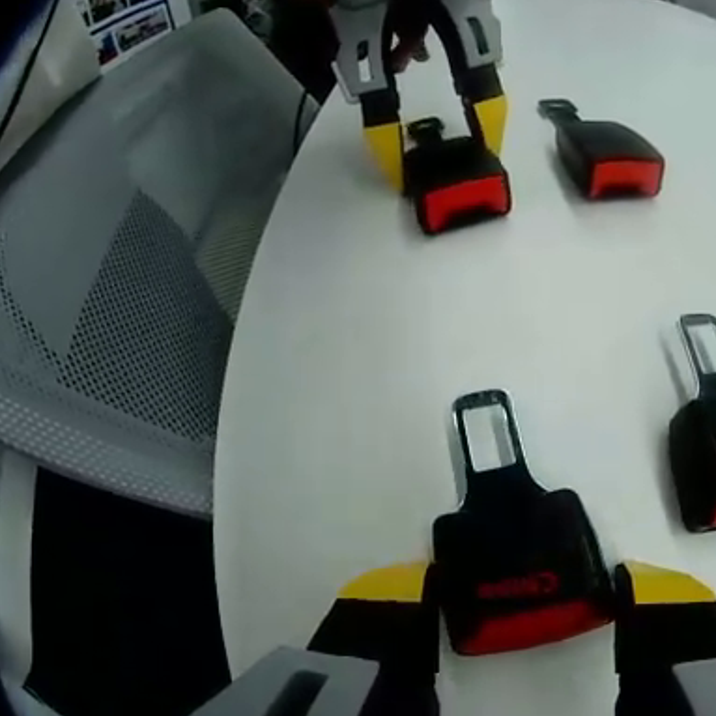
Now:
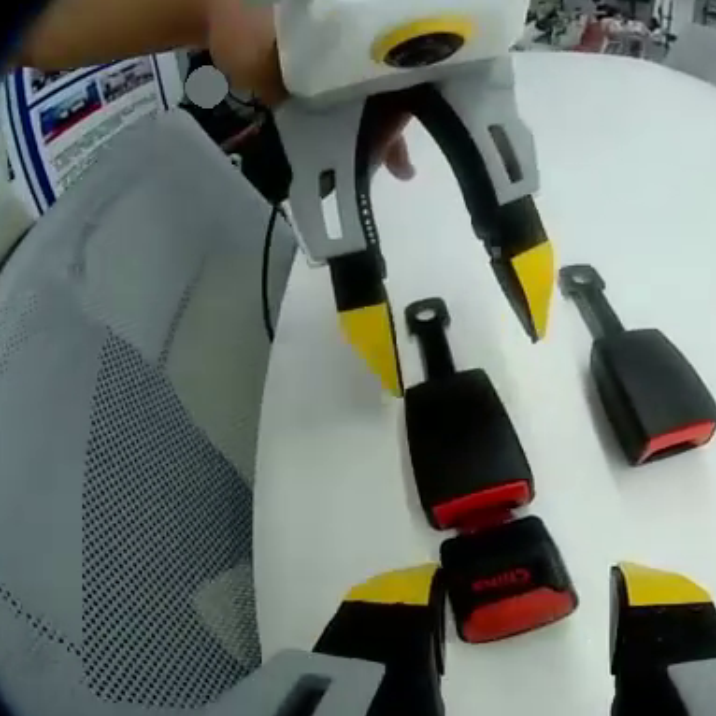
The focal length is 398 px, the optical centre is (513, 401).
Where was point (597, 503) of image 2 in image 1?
[554, 224]
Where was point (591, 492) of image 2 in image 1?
[549, 217]
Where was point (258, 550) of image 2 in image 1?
[249, 282]
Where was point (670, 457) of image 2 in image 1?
[620, 200]
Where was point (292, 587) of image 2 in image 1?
[271, 301]
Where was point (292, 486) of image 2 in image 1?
[289, 235]
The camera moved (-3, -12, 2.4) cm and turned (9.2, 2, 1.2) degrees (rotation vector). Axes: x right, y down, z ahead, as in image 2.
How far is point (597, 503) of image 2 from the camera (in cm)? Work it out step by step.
Same point in image 1: (554, 224)
Lens distortion: too large to triangulate
Estimated depth ≈ 20.0 cm
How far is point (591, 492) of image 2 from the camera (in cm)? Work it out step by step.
Same point in image 1: (549, 217)
Lens distortion: too large to triangulate
Estimated depth ≈ 20.4 cm
